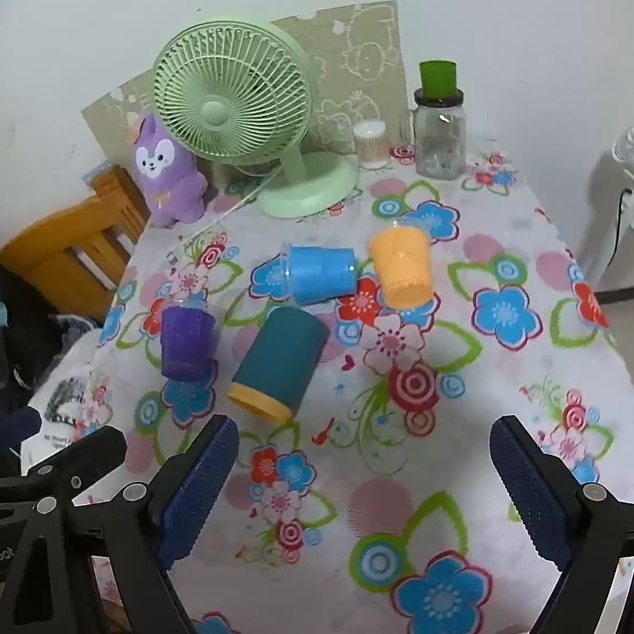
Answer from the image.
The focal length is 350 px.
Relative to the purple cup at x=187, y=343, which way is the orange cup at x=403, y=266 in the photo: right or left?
right
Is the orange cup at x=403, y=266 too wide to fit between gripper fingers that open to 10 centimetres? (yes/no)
no
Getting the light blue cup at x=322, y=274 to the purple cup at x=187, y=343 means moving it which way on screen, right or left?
left
